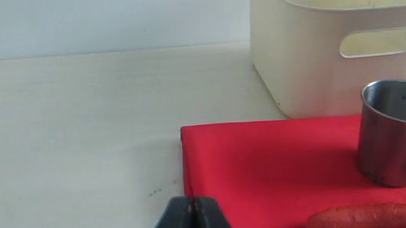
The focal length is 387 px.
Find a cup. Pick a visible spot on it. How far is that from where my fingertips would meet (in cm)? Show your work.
Where the fingertips would meet: at (196, 224), depth ≈ 12.0 cm
Cup: at (398, 132), depth ≈ 34.3 cm
Ahead = object depth - fingertip depth = 34.3 - 12.0 = 22.3 cm
Right of the fingertips ≈ 17.9 cm
Down from the fingertips ≈ -2.2 cm
Distance = √(ahead² + right² + down²) = √(22.3² + 17.9² + (-2.2)²) = 28.7 cm
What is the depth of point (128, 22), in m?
0.66
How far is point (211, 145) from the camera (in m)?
0.43
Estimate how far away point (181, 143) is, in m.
0.46
